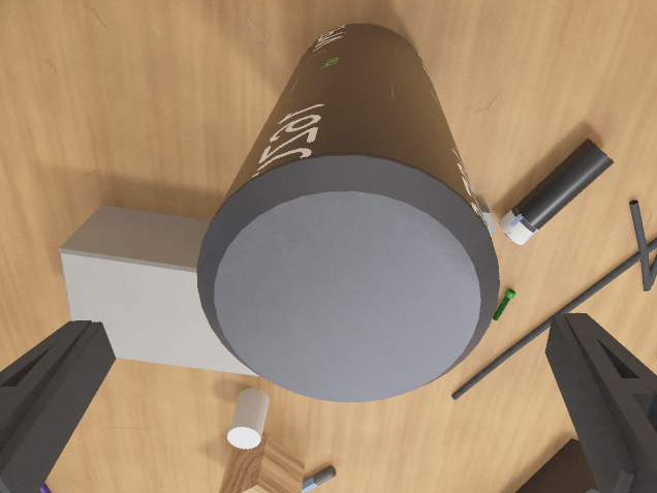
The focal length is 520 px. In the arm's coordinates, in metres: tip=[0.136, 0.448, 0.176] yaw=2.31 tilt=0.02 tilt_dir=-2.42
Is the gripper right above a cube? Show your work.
Cube: at (262, 482)
Going straight down, the gripper lands at: (351, 125)
Offset right in the picture ~ -0.055 m
Offset up in the picture ~ -0.191 m
Picture right, in the arm's axes = (cos(yaw), sin(yaw)) = (cos(2.31), sin(2.31)) = (-0.674, 0.739)
Picture up, in the arm's axes = (-sin(yaw), cos(yaw)) = (-0.739, -0.674)
Move = offset right * picture right + offset up * picture up = -0.055 * (-0.674, 0.739) + (-0.191) * (-0.739, -0.674) = (0.178, 0.088) m
Goal = tip + move = (0.136, 0.448) + (0.178, 0.088) = (0.314, 0.536) m
Length of the move = sqrt(0.178**2 + 0.088**2) = 0.199 m
Lined up (within 0.02 m)? 0.199 >= 0.02, so no
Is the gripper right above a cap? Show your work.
Cap: at (248, 419)
Going straight down, the gripper lands at: (351, 125)
Offset right in the picture ~ -0.059 m
Offset up in the picture ~ -0.151 m
Picture right, in the arm's axes = (cos(yaw), sin(yaw)) = (cos(2.31), sin(2.31)) = (-0.674, 0.739)
Picture up, in the arm's axes = (-sin(yaw), cos(yaw)) = (-0.739, -0.674)
Move = offset right * picture right + offset up * picture up = -0.059 * (-0.674, 0.739) + (-0.151) * (-0.739, -0.674) = (0.151, 0.058) m
Goal = tip + move = (0.136, 0.448) + (0.151, 0.058) = (0.287, 0.506) m
Length of the move = sqrt(0.151**2 + 0.058**2) = 0.162 m
Lined up (within 0.02 m)? 0.162 >= 0.02, so no
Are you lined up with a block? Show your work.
Block: at (558, 489)
Going straight down, the gripper lands at: (351, 125)
Offset right in the picture ~ 0.112 m
Offset up in the picture ~ -0.216 m
Picture right, in the arm's axes = (cos(yaw), sin(yaw)) = (cos(2.31), sin(2.31)) = (-0.674, 0.739)
Picture up, in the arm's axes = (-sin(yaw), cos(yaw)) = (-0.739, -0.674)
Move = offset right * picture right + offset up * picture up = 0.112 * (-0.674, 0.739) + (-0.216) * (-0.739, -0.674) = (0.084, 0.228) m
Goal = tip + move = (0.136, 0.448) + (0.084, 0.228) = (0.220, 0.676) m
Length of the move = sqrt(0.084**2 + 0.228**2) = 0.243 m
Lined up (within 0.02 m)? 0.243 >= 0.02, so no
